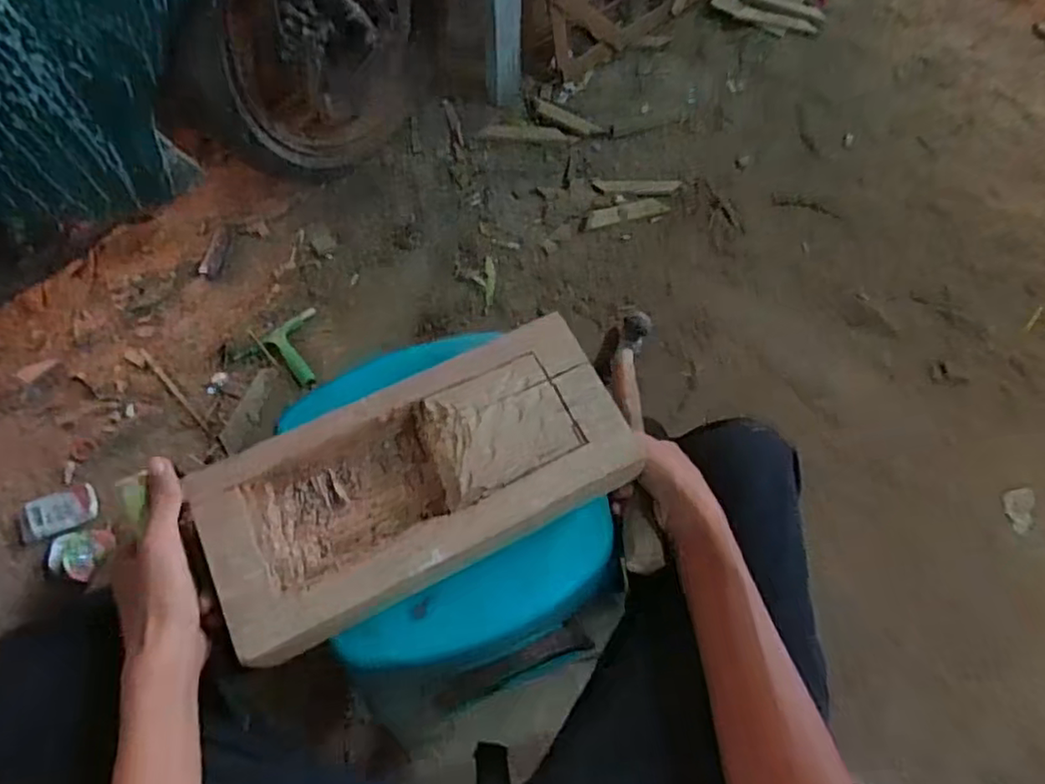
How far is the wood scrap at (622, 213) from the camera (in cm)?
119.5
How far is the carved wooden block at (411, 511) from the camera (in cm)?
44.3
